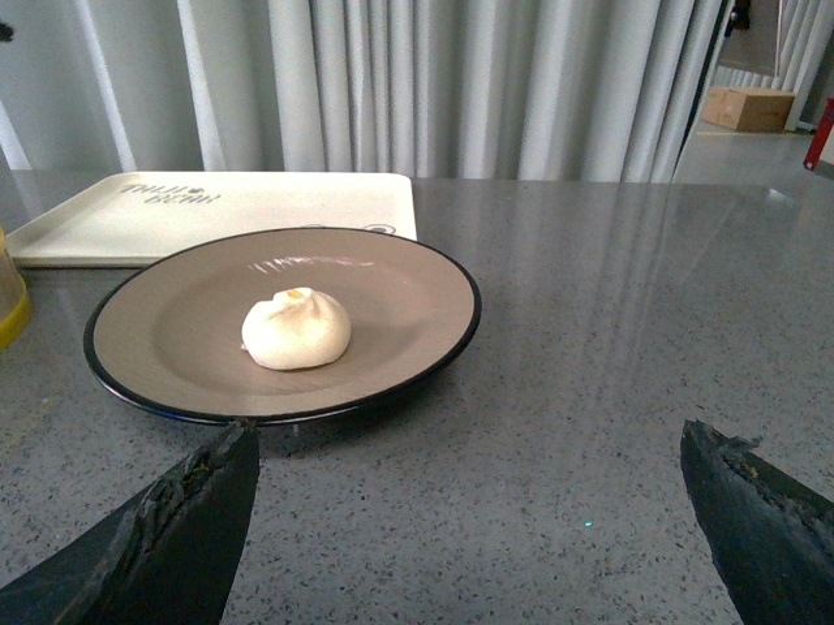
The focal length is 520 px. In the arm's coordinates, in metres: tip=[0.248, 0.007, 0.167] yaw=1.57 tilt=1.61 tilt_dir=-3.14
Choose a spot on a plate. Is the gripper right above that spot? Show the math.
Plate: pixel (171, 353)
Spot straight below the gripper: below the image
Error right in the image ~ -0.147 m
Error up in the image ~ 0.166 m
Image right, in the arm's axes = (cos(yaw), sin(yaw)) = (cos(1.57), sin(1.57)) = (0.001, 1.000)
Image up, in the arm's axes = (-sin(yaw), cos(yaw)) = (-1.000, 0.001)
Move = error right * image right + error up * image up = -0.147 * (0.001, 1.000) + 0.166 * (-1.000, 0.001) = (-0.166, -0.147) m
Target = tip + move = (0.248, 0.007) + (-0.166, -0.147) = (0.082, -0.140) m
Distance to move = sqrt((-0.166)**2 + (-0.147)**2) = 0.222 m
Lined up (within 0.02 m)? 0.222 >= 0.02, so no
